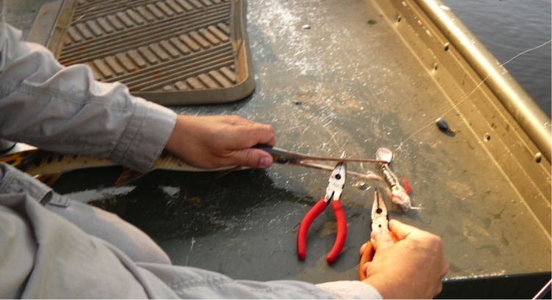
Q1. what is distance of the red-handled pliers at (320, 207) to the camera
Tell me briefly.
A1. 1091 millimetres or so.

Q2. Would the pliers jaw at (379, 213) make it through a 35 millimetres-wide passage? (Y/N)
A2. Y.

